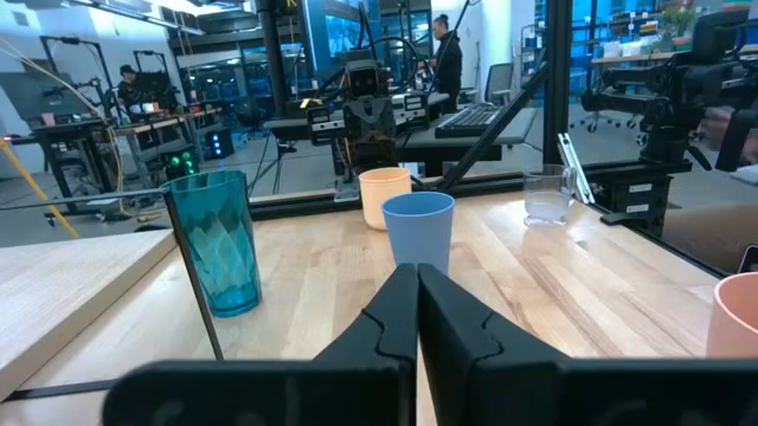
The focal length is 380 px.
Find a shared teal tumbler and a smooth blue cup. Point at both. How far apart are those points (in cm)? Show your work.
Shared teal tumbler: at (209, 194), depth: about 39.1 cm
Smooth blue cup: at (411, 224), depth: about 39.7 cm
Difference in the image plane: about 21.0 cm
Depth difference = 39.7 - 39.1 = 0.6 cm
Total distance = sqrt(difference in the image plane^2 + depth difference^2) = sqrt(21.0^2 + 0.6^2) = 21.0 cm
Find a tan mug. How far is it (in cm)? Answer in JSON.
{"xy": [732, 330], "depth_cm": 18.7}
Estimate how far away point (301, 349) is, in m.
0.375
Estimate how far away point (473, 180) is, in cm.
81.3
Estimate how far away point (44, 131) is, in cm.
361.2
